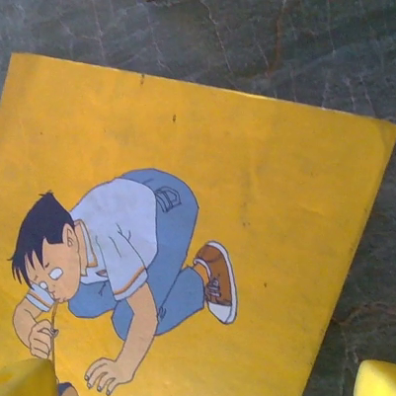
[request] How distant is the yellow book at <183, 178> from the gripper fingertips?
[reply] The distance separating the yellow book at <183, 178> from the fingertips is 5.8 cm.
